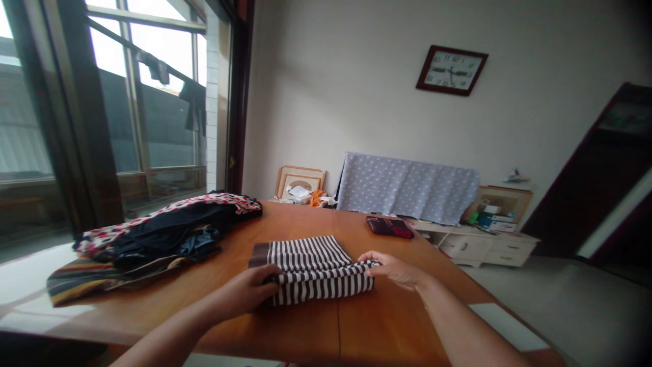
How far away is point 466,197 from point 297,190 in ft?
5.66

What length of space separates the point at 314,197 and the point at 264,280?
1.25 m

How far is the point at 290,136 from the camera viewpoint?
1636 millimetres

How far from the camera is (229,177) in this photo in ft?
4.95

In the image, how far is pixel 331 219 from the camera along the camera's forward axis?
0.87m

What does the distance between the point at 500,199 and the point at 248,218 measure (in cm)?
272.7

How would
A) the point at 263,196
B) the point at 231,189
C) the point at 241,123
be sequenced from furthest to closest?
the point at 263,196 → the point at 231,189 → the point at 241,123

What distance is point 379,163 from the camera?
1484 mm

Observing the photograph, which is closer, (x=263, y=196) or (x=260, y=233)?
(x=260, y=233)

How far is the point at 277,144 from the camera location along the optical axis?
1.63 meters

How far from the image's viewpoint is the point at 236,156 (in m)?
1.46

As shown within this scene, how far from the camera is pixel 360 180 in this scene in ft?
4.99

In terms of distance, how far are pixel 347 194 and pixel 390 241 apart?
89.7 cm

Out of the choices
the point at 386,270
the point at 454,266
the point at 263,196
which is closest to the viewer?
the point at 386,270

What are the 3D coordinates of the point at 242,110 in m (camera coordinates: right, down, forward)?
(-0.698, -0.847, 1.338)

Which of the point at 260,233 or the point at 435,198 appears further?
the point at 435,198

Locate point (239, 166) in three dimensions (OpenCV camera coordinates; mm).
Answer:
(-831, -266, 1527)

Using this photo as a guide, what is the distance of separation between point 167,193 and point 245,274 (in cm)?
186.0

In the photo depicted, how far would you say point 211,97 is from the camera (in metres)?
1.30

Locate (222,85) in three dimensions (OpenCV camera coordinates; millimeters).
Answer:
(-796, -1026, 1229)

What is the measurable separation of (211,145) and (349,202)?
4.647ft

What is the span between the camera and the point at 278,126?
5.162ft

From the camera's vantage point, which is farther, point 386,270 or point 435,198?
point 435,198
